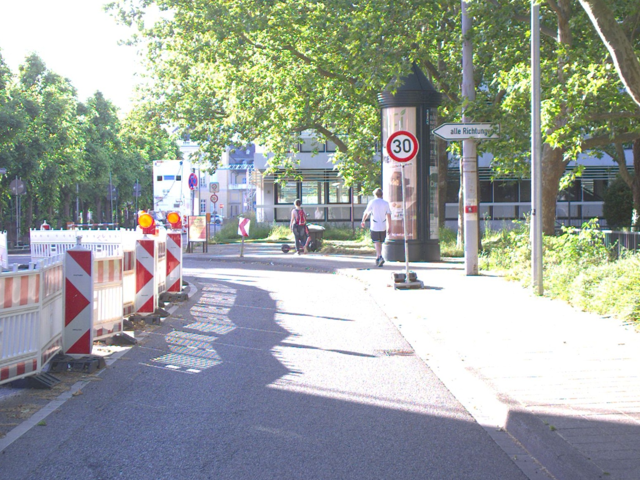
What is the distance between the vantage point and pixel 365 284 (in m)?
29.7

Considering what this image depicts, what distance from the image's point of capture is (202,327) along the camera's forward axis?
19.8m

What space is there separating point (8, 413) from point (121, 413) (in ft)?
2.92

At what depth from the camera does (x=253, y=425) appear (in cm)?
1056

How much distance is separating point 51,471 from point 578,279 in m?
15.3

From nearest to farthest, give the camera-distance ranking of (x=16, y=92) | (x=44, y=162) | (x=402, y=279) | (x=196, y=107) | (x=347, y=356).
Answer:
1. (x=347, y=356)
2. (x=402, y=279)
3. (x=196, y=107)
4. (x=16, y=92)
5. (x=44, y=162)

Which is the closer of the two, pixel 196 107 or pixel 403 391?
pixel 403 391

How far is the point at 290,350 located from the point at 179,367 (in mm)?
2338

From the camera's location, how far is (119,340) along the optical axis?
16.7 metres

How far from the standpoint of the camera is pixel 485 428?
1069 centimetres

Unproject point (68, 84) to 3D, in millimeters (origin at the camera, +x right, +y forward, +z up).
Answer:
(-13671, 77381, 8361)

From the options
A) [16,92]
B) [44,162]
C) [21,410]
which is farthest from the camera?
[44,162]

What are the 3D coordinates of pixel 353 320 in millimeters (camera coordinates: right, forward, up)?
(489, 20774, -1157)

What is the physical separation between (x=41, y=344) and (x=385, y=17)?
19.0m

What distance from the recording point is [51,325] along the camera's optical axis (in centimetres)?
1272

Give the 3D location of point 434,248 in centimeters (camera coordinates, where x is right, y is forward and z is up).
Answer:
(296, 3692, -23)

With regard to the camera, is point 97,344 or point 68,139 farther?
point 68,139

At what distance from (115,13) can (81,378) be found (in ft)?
86.6

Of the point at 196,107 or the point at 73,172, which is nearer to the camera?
the point at 196,107

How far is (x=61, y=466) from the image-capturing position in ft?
28.7

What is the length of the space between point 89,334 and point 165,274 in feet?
19.5

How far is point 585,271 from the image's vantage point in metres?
22.5

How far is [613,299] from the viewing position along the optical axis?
1882cm
